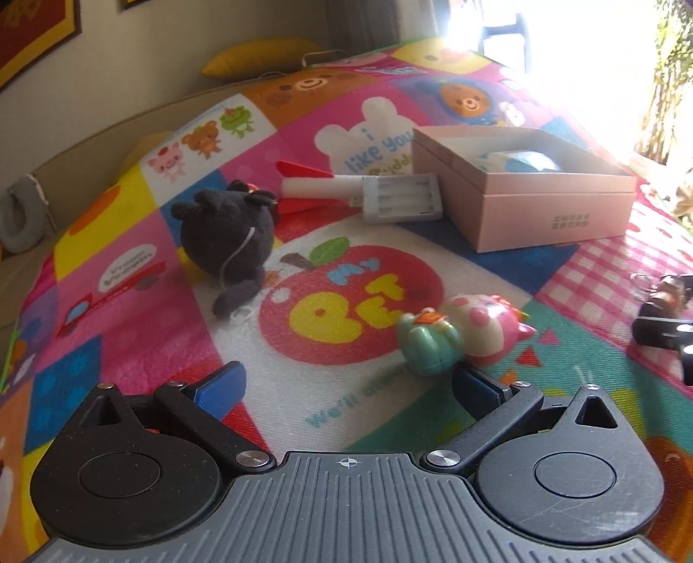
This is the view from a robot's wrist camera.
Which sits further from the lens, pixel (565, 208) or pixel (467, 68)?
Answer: pixel (467, 68)
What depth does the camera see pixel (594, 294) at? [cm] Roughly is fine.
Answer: 19 centimeters
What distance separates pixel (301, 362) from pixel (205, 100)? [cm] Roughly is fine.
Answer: 103 centimeters
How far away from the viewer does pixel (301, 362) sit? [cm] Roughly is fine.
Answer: 18 centimeters
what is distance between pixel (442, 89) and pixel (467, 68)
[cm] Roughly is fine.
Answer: 20 centimeters
